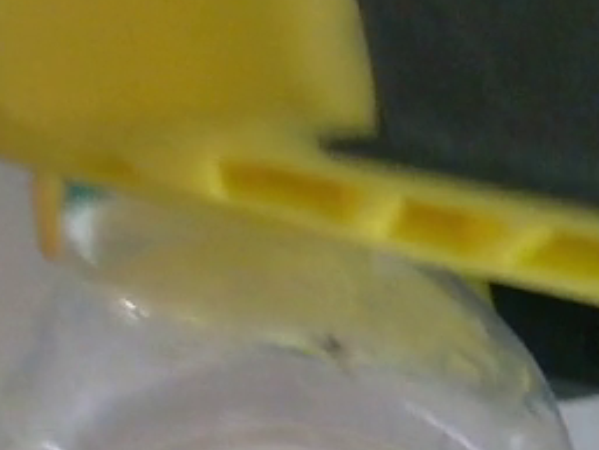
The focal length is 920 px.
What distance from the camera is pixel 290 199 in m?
0.06

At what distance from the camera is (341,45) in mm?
59

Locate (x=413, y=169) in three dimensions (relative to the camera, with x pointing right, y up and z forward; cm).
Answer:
(0.7, 0.3, 5.8)

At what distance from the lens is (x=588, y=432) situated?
456 mm

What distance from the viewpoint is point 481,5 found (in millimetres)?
60

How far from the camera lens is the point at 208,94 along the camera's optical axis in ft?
0.20

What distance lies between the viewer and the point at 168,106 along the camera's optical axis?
0.06 meters

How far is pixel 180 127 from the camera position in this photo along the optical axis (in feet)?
0.20

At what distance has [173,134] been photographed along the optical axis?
63 millimetres

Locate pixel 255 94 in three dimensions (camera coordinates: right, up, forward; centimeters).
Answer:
(-0.3, 0.8, 5.9)

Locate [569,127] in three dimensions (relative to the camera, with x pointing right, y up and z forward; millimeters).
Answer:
(16, 6, 58)

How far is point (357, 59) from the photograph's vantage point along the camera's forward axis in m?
0.06
